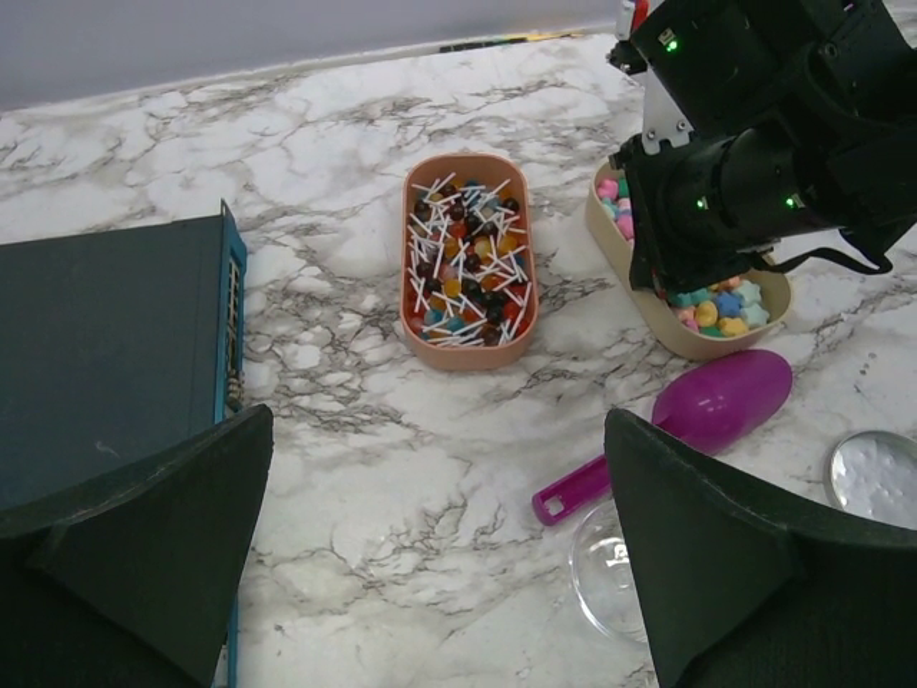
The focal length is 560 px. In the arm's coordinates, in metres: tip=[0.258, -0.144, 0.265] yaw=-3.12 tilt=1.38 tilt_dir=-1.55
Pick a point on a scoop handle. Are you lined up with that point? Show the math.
Scoop handle: pixel (588, 483)
Going straight down, the gripper lands at: (455, 565)
Offset right in the picture: about 0.088 m
Offset up in the picture: about 0.046 m
Picture right, in the arm's axes = (cos(yaw), sin(yaw)) = (cos(-3.12), sin(-3.12)) = (-1.000, -0.022)
Picture up, in the arm's axes = (-sin(yaw), cos(yaw)) = (0.022, -1.000)
Move = offset right * picture right + offset up * picture up = 0.088 * (-1.000, -0.022) + 0.046 * (0.022, -1.000) = (-0.087, -0.048) m
Target = tip + move = (0.258, -0.144) + (-0.087, -0.048) = (0.171, -0.192) m
Length of the move = sqrt((-0.087)^2 + (-0.048)^2) = 0.099 m
Lined up (within 0.02 m)? 0.099 >= 0.02, so no
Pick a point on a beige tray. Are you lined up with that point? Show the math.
Beige tray: pixel (485, 168)
Going straight down, the gripper lands at: (455, 565)
Offset right in the picture: about 0.025 m
Offset up in the picture: about 0.320 m
Picture right, in the arm's axes = (cos(yaw), sin(yaw)) = (cos(-3.12), sin(-3.12)) = (-1.000, -0.022)
Picture up, in the arm's axes = (-sin(yaw), cos(yaw)) = (0.022, -1.000)
Move = offset right * picture right + offset up * picture up = 0.025 * (-1.000, -0.022) + 0.320 * (0.022, -1.000) = (-0.018, -0.321) m
Target = tip + move = (0.258, -0.144) + (-0.018, -0.321) = (0.240, -0.465) m
Length of the move = sqrt((-0.018)^2 + (-0.321)^2) = 0.322 m
Lined up (within 0.02 m)? 0.322 >= 0.02, so no
